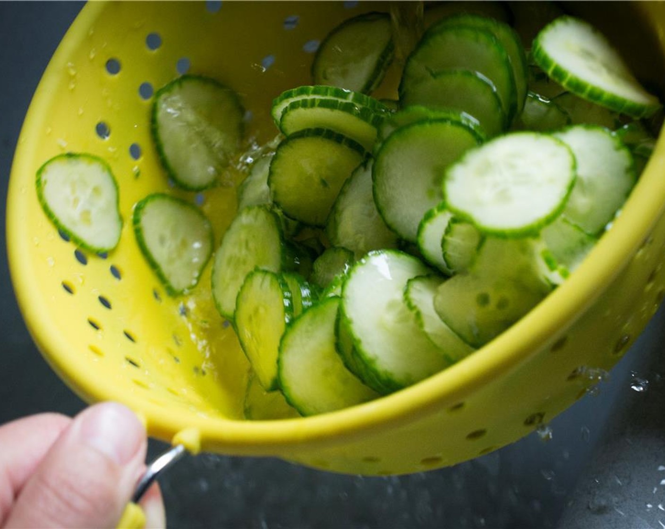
The wet cucumber slice at <196, 130> is how far from the camera? -> ~393 mm
how far away is the surface at <202, 360> from the camera in this shot -> ~381 mm
Compare the surface at <629, 394> with the cucumber slice with green peel at <387, 322>: which one is closer to the camera? -> the cucumber slice with green peel at <387, 322>
